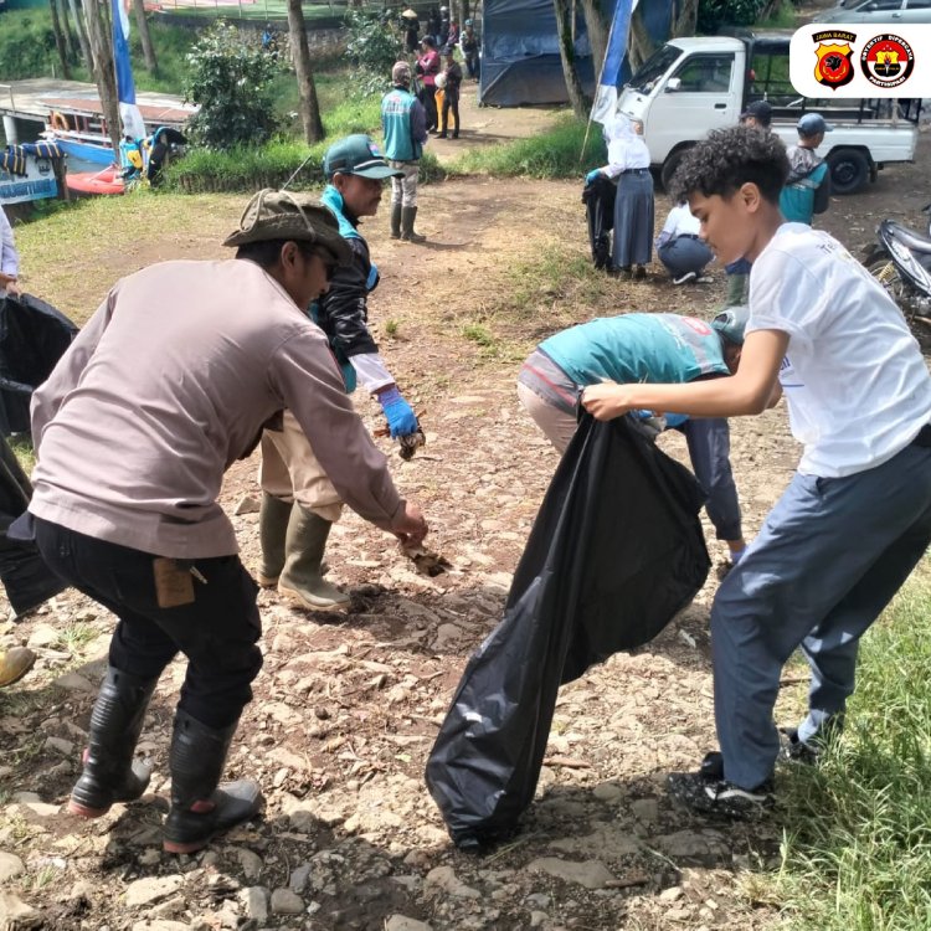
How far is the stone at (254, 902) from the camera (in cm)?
267.2
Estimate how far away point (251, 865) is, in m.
2.81
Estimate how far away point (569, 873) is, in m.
2.70
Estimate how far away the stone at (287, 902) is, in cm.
266.6
